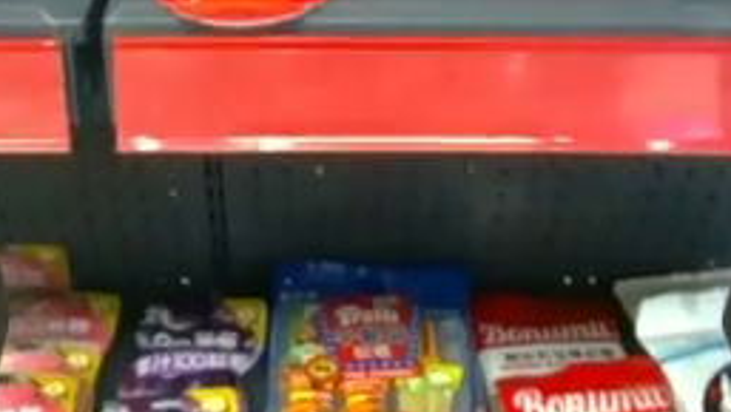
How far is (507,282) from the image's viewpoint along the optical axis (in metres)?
0.824

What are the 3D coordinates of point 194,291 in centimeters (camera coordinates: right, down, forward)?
(-14.7, 7.4, 79.8)

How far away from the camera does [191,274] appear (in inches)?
31.48

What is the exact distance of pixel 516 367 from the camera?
723mm

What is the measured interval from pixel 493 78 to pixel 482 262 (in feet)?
1.577

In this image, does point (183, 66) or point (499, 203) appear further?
point (499, 203)

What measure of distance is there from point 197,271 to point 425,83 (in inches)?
19.50

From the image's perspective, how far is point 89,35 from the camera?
13.60 inches

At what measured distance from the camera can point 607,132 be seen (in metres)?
0.350

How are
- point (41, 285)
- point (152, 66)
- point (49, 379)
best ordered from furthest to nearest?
point (41, 285), point (49, 379), point (152, 66)

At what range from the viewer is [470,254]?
2.641ft

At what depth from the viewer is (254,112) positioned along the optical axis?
0.340 m

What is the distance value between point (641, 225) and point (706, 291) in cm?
8.8

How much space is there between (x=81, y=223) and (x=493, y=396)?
1.184 feet

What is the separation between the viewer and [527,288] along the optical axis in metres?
0.827

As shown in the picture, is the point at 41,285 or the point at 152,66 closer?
the point at 152,66

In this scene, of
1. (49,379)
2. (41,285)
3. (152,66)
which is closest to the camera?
(152,66)

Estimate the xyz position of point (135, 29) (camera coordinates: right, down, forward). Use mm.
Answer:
(-81, -61, 333)

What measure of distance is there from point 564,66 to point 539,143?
0.028 metres

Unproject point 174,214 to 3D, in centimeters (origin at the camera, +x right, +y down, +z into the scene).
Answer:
(-15.6, 0.8, 76.4)

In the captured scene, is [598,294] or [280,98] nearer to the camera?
[280,98]

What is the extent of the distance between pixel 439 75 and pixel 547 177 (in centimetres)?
44.3

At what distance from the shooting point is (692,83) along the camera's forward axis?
346mm
